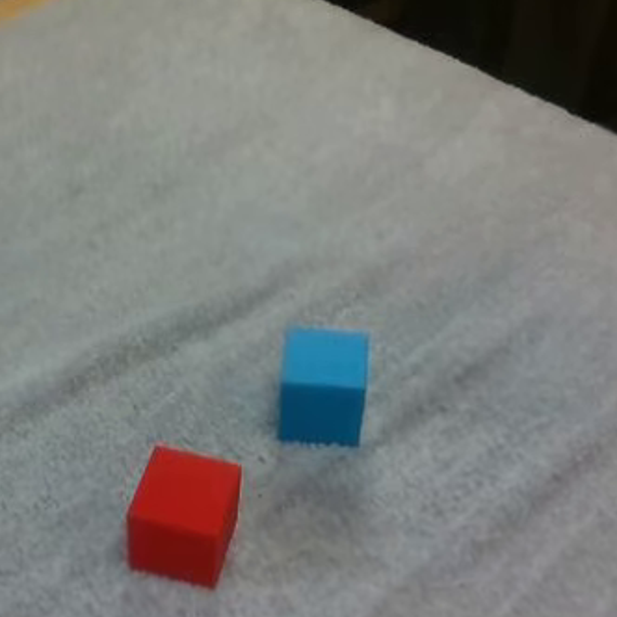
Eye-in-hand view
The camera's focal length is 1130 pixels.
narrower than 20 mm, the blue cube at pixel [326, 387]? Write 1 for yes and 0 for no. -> 0
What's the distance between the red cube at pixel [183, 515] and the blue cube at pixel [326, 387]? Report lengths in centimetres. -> 9.8 cm
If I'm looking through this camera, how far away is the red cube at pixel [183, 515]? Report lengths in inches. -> 17.8 in
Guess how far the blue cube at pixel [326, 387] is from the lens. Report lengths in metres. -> 0.506 m
